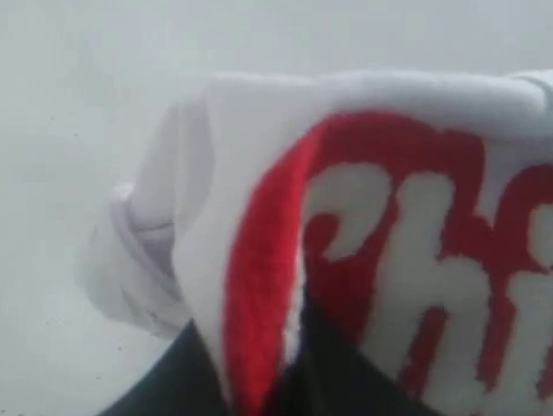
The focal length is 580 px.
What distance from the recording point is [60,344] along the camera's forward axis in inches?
21.54

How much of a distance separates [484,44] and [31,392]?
54.6cm

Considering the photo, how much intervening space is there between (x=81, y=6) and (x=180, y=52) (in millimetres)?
93

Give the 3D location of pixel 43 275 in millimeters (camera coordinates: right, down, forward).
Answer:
(-212, 61, 525)

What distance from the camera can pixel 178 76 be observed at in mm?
539

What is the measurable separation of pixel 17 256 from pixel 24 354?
0.307 ft

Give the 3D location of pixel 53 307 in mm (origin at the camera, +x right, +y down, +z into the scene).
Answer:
(-206, 92, 536)

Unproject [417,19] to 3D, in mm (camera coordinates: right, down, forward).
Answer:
(134, -180, 562)

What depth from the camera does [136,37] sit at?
51.8 cm

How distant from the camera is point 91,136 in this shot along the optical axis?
522mm

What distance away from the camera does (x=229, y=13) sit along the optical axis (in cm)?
53.2

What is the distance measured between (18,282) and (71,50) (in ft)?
0.69

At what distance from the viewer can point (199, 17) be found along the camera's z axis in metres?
0.53

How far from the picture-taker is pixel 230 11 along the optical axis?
0.53 meters

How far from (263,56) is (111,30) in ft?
0.46

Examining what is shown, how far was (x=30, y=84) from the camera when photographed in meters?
0.49

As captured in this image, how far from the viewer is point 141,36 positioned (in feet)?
1.70

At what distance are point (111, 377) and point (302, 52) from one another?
37.0cm
